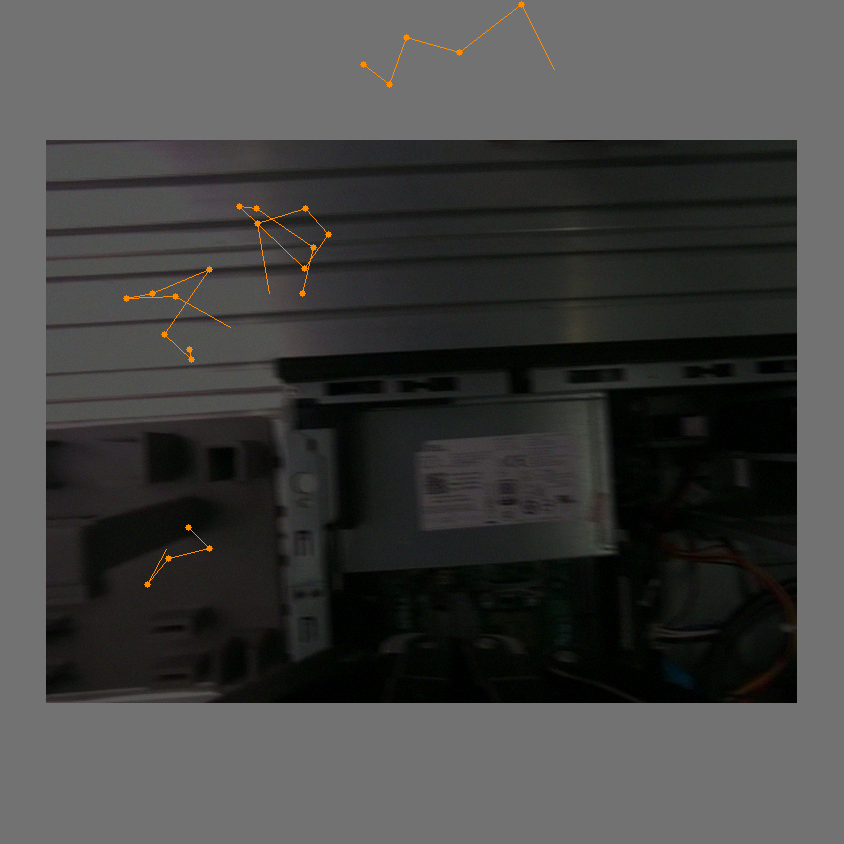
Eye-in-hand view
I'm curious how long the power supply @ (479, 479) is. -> Around 12.0 centimeters.
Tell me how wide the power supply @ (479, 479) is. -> Around 7.9 centimeters.
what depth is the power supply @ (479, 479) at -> Around 22.2 centimeters.
